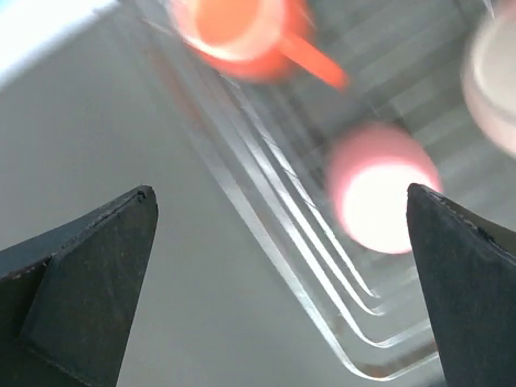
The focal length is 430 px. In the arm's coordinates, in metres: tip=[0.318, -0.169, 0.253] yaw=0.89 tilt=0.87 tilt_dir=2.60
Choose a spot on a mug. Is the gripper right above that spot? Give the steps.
Mug: at (233, 7)
Spot straight below the gripper: (328, 158)
Error right in the image ≈ -0.043 m
Error up in the image ≈ 0.094 m
Image right, in the arm's axes = (cos(yaw), sin(yaw)) = (cos(0.89), sin(0.89)) = (0.629, 0.777)
Image up, in the arm's axes = (-sin(yaw), cos(yaw)) = (-0.777, 0.629)
Move = error right × image right + error up × image up = -0.043 × (0.629, 0.777) + 0.094 × (-0.777, 0.629) = (-0.100, 0.026) m
Target = tip + move = (0.318, -0.169) + (-0.100, 0.026) = (0.218, -0.143) m
Distance to move = √((-0.100)² + 0.026²) = 0.103 m
Lined up (within 0.02 m)? 0.103 ≥ 0.02, so no
